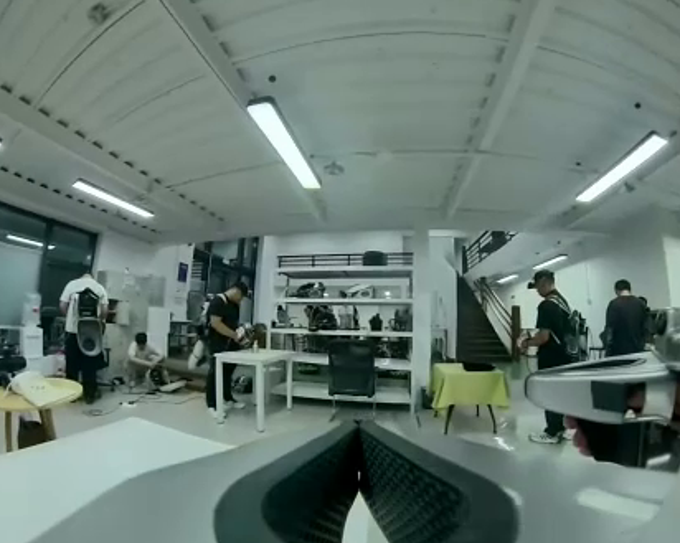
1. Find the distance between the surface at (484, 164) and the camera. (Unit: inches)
98.1 in or so.
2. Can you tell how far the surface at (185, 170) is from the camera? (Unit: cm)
Estimated at 284.3 cm.
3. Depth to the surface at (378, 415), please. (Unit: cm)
The depth is 270.1 cm.
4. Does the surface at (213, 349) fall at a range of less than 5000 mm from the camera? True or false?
True
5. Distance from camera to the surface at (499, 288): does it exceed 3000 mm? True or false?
True
